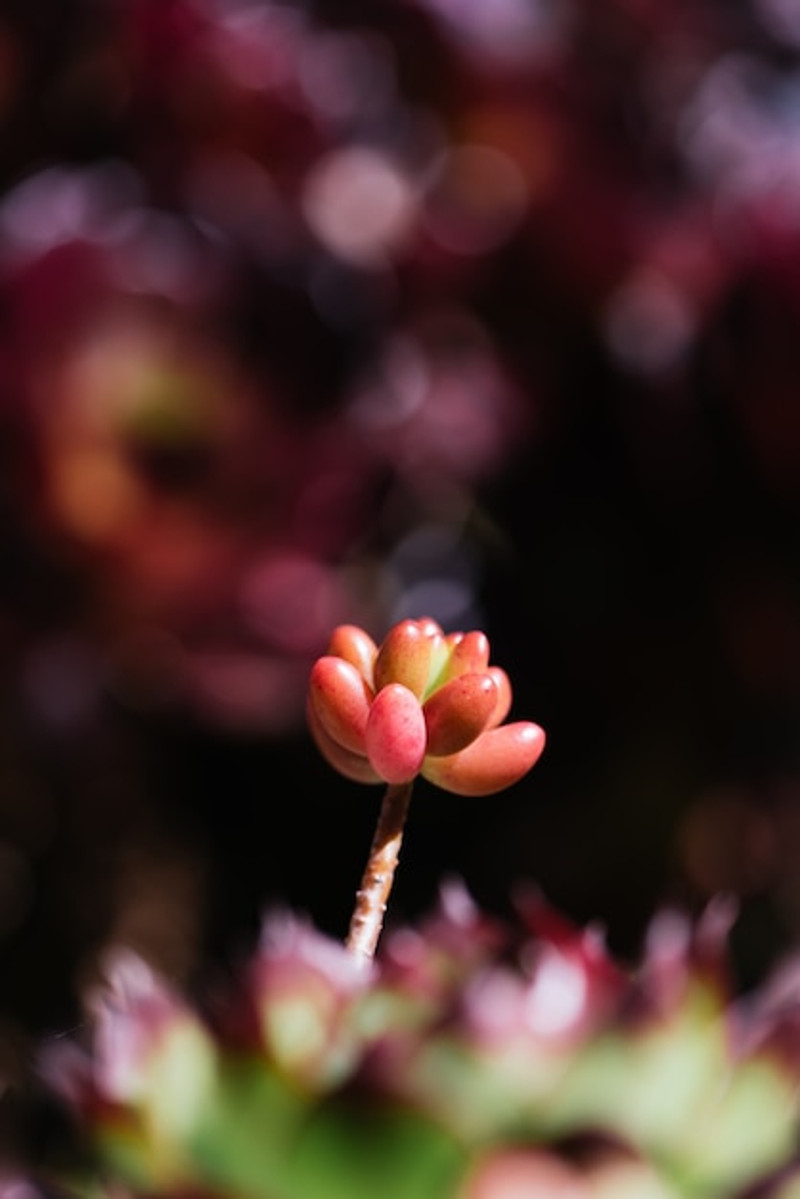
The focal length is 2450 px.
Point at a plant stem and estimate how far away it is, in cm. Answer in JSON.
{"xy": [379, 872], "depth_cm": 28.2}
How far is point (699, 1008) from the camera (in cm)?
29.0
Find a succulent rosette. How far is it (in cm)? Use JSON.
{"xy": [418, 709], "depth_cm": 28.5}
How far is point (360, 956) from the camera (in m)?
0.28
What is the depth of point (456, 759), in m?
0.29
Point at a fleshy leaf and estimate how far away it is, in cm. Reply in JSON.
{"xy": [488, 761], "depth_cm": 29.2}
